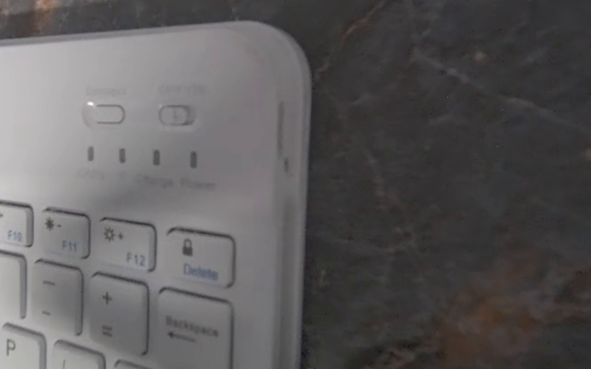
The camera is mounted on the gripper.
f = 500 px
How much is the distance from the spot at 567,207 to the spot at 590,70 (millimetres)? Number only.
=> 20
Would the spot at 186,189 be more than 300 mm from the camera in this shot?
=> no
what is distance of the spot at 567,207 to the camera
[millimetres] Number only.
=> 100
